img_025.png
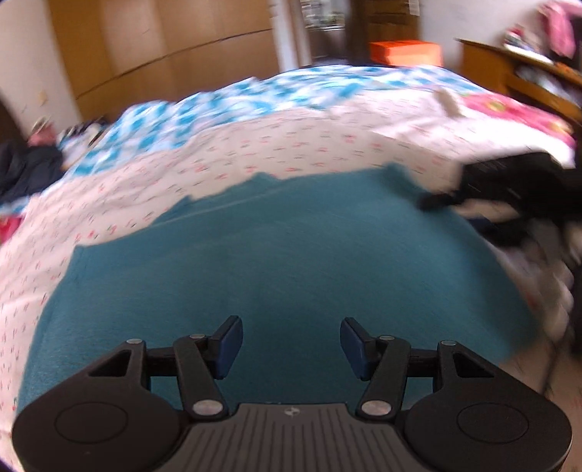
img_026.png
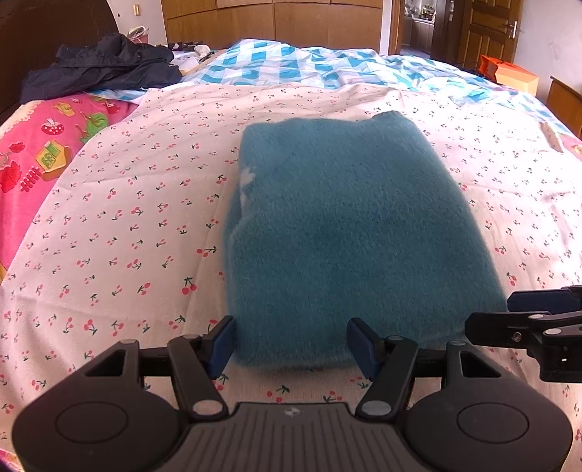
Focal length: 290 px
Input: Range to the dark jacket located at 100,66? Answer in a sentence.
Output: In camera coordinates, the dark jacket located at 100,66 has a depth of 47.0 cm.
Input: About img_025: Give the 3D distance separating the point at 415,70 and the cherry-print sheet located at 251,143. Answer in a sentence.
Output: The vector from the point at 415,70 to the cherry-print sheet located at 251,143 has a length of 74.4 cm.
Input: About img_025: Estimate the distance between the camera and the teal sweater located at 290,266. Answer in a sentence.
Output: The depth of the teal sweater located at 290,266 is 24.6 cm.
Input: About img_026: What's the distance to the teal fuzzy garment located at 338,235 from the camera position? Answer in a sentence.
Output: The camera sees the teal fuzzy garment located at 338,235 at a depth of 19.7 cm.
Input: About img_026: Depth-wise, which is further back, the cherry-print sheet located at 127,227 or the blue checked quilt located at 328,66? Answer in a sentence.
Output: In terms of distance to the camera, between the cherry-print sheet located at 127,227 and the blue checked quilt located at 328,66 the larger belongs to the blue checked quilt.
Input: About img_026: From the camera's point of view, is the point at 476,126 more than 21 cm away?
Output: yes
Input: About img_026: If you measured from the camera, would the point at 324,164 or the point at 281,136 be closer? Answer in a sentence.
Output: In the comparison between the point at 324,164 and the point at 281,136, the closer to the camera is the point at 324,164.
